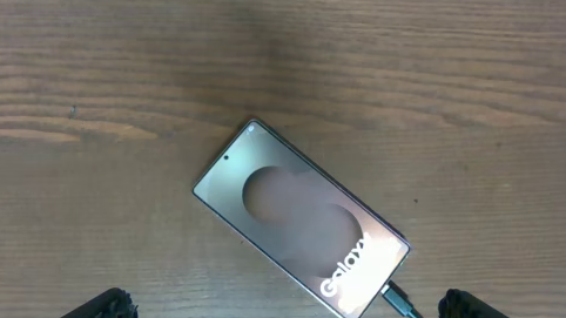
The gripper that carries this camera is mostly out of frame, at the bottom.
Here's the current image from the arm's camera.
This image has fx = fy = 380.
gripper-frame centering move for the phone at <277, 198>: Left 1 cm, down 7 cm
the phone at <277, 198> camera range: 29 cm
